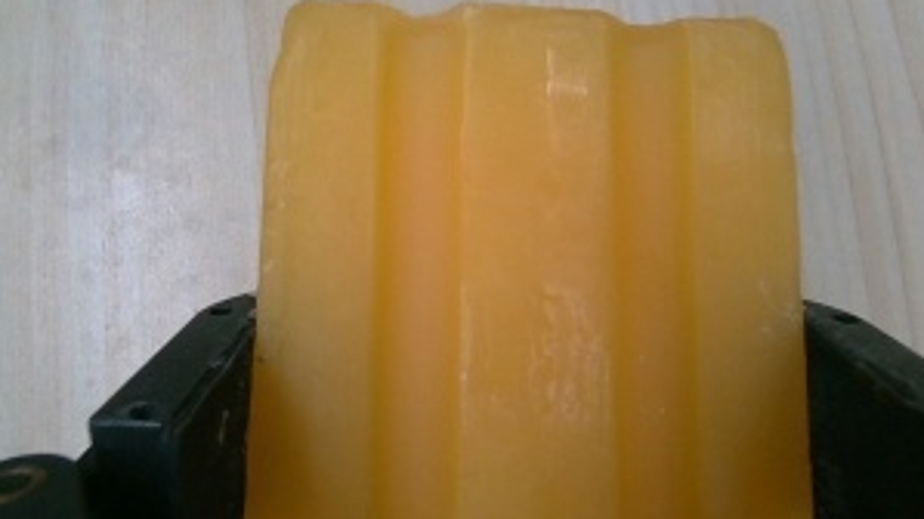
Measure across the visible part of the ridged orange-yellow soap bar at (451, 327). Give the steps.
True size: about 6.7 cm
Opposite edges: (261, 327), (798, 327)
Size in pixels = 798 - 261 = 537 px
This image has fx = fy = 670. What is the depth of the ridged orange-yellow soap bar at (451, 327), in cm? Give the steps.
Depth = focal length * true size / size in pixels = 670 * 6.7 / 537 = 8.4 cm
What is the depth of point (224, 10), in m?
0.181
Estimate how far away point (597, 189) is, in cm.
8.4
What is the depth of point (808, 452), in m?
0.082
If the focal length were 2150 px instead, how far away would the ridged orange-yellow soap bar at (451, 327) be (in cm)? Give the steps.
Depth = focal length * true size / size in pixels = 2150 * 6.7 / 537 = 26.8 cm
